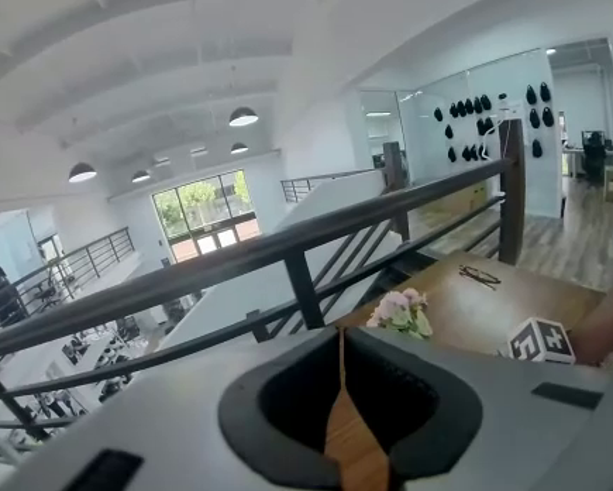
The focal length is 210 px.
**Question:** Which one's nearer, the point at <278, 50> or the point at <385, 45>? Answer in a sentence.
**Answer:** The point at <385, 45> is in front.

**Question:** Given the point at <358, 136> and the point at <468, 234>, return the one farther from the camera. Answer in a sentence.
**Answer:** The point at <358, 136> sits farther back.

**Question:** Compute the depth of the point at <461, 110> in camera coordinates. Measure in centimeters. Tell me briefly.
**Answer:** 255cm.

